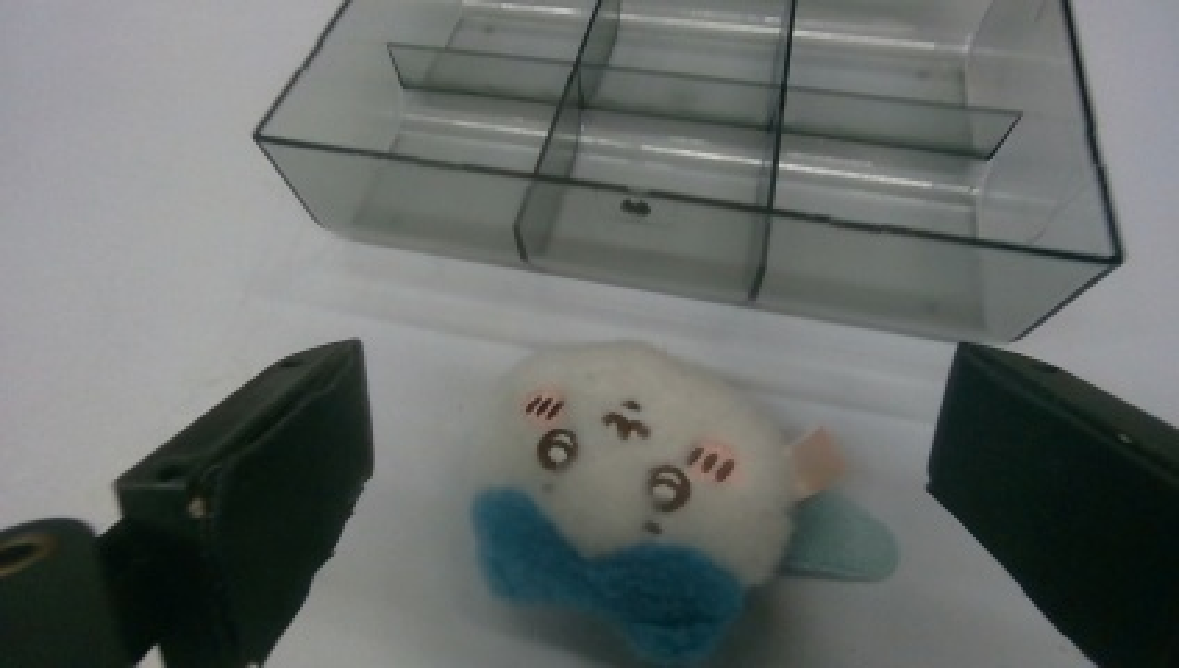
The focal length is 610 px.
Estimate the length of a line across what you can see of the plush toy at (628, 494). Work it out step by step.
True span ≈ 7.8 cm
Endpoints: (484, 432), (815, 576)
Span in pixels = sqrt((815 - 484)^2 + (576 - 432)^2) = 361 px
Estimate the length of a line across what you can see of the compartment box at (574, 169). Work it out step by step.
True span ≈ 18.1 cm
Endpoints: (279, 169), (1099, 169)
Span in pixels = 1099 - 279 = 820 px
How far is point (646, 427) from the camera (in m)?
0.113
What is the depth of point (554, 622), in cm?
12.9
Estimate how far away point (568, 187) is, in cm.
12.8
